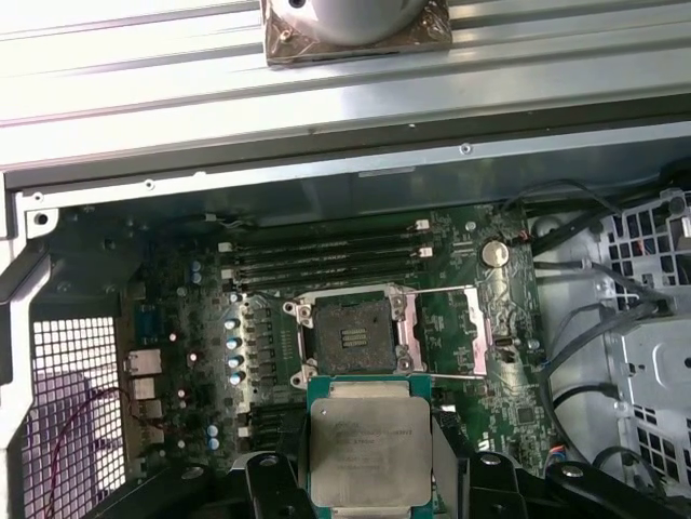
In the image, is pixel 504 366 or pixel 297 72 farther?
pixel 297 72

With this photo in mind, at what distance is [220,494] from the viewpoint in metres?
0.10

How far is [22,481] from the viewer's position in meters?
0.20

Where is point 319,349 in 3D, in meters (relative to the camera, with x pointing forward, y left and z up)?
(0.323, 0.018, -0.064)

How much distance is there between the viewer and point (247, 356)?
0.33m

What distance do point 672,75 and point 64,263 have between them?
453mm

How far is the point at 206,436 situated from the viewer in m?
0.32

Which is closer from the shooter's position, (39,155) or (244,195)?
(244,195)

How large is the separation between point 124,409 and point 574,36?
451 mm

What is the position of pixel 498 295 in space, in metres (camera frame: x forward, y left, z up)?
(0.326, -0.118, -0.024)

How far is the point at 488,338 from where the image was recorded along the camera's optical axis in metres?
0.32

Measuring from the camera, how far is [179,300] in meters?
0.33

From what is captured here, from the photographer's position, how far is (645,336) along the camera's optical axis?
24.1 cm

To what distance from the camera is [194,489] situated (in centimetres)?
10.0

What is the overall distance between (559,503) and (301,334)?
0.23m

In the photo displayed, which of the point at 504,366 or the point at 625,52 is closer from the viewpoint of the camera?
the point at 504,366

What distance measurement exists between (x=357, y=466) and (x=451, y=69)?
324 mm

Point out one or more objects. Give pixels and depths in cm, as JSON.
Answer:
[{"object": "cpu cover", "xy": [448, 331], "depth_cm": 32.5}]
